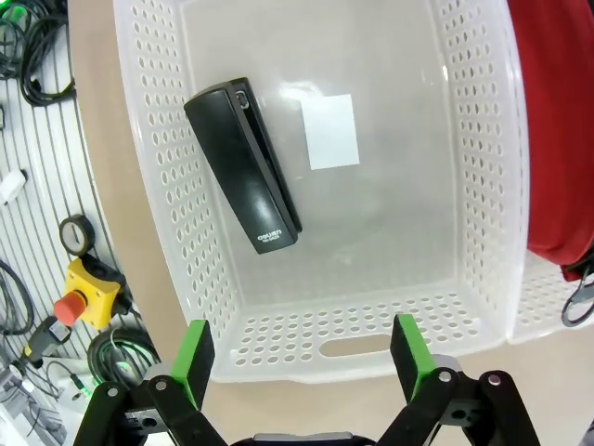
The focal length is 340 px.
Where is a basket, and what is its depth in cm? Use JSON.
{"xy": [415, 229], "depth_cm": 25.0}
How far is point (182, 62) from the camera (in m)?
0.22
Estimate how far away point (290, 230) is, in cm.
22.1
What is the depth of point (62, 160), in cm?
39.5
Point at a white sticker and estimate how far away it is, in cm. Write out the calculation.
Pixel: (329, 116)
Edges: (325, 97), (334, 166)
Span in pixels = √((334 - 325)² + (166 - 97)²) = 70 px
Physical span ≈ 5.0 cm
Depth = focal length × physical span / span in pixels = 340 × 5.0 / 70 = 24.3 cm
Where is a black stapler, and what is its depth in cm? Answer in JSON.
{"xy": [224, 111], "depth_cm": 17.7}
